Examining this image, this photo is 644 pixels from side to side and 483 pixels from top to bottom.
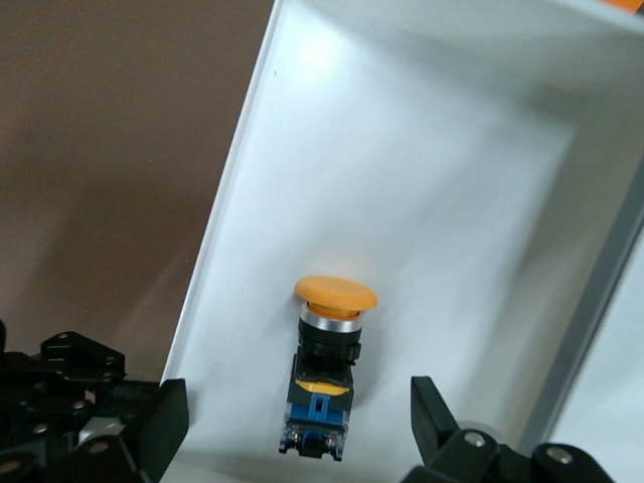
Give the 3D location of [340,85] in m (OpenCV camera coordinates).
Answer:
(0.008, -0.078, 0.191)

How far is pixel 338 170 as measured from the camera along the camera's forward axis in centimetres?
19.8

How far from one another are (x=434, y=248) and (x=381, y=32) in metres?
0.11

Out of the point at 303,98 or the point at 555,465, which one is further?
the point at 303,98

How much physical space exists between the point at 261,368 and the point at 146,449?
0.10 metres

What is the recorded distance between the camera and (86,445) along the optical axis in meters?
0.10

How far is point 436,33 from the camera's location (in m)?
0.18

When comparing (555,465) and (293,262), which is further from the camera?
(293,262)

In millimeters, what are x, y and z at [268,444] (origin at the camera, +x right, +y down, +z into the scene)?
(-32, 116, 223)

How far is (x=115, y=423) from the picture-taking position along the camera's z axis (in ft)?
0.77

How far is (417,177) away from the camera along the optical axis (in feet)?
0.66

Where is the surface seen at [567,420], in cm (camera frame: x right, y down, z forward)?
(12.5, 9.1, 19.8)

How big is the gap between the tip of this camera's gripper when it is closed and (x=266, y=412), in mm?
69

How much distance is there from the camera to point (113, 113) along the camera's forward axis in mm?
394

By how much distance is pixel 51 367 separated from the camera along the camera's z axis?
0.24 meters

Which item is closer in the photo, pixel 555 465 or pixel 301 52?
pixel 555 465

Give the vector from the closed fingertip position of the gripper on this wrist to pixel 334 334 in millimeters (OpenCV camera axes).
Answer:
(16, -16, 21)

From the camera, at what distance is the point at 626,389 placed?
7.71 inches

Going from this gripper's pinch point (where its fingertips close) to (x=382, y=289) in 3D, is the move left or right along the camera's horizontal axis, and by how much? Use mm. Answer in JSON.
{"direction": "right", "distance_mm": 42}

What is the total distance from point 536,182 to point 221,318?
181 mm

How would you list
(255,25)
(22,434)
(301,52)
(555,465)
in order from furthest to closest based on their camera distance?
(255,25), (22,434), (301,52), (555,465)

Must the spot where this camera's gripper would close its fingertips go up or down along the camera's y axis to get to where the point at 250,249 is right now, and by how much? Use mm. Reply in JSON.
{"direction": "up", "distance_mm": 57}

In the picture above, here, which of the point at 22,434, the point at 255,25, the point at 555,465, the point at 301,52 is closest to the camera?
the point at 555,465

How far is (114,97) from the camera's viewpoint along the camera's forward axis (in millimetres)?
392

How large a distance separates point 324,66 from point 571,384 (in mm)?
202

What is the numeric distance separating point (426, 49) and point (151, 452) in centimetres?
20.4

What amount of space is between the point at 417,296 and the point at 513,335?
0.200ft
